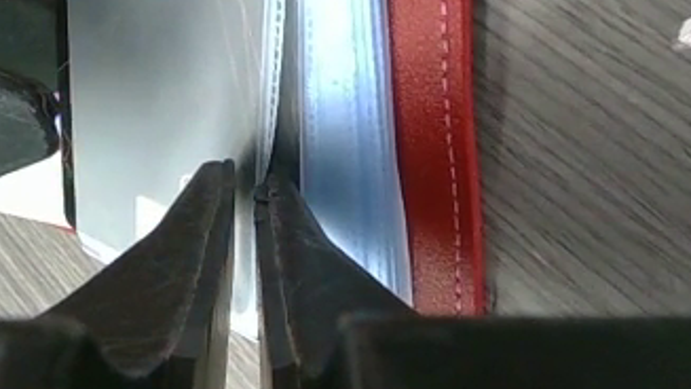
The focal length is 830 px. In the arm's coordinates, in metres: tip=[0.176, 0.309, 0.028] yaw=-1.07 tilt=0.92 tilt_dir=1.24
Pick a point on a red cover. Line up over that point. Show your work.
Red cover: pixel (440, 3)
Spot straight below the gripper: (241, 185)
Offset right in the picture ≈ 0.034 m
Offset up in the picture ≈ 0.036 m
Picture right, in the arm's axes = (cos(yaw), sin(yaw)) = (cos(-1.07), sin(-1.07)) = (0.480, -0.877)
Picture up, in the arm's axes = (-sin(yaw), cos(yaw)) = (0.877, 0.480)
Move = offset right · picture right + offset up · picture up = 0.034 · (0.480, -0.877) + 0.036 · (0.877, 0.480) = (0.048, -0.013) m
Target = tip + move = (0.176, 0.309) + (0.048, -0.013) = (0.224, 0.296) m
Length of the move = √(0.048² + (-0.013)²) = 0.050 m
Lined up to begin with (within 0.02 m)? 0.050 ≥ 0.02, so no
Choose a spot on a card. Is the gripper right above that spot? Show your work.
Card: pixel (165, 87)
Spot straight below the gripper: (241, 185)
Offset right in the picture ≈ -0.018 m
Offset up in the picture ≈ 0.015 m
Picture right, in the arm's axes = (cos(yaw), sin(yaw)) = (cos(-1.07), sin(-1.07)) = (0.480, -0.877)
Picture up, in the arm's axes = (-sin(yaw), cos(yaw)) = (0.877, 0.480)
Move = offset right · picture right + offset up · picture up = -0.018 · (0.480, -0.877) + 0.015 · (0.877, 0.480) = (0.005, 0.023) m
Target = tip + move = (0.176, 0.309) + (0.005, 0.023) = (0.181, 0.332) m
Length of the move = √(0.005² + 0.023²) = 0.024 m
Lined up (within 0.02 m)? 0.024 ≥ 0.02, so no
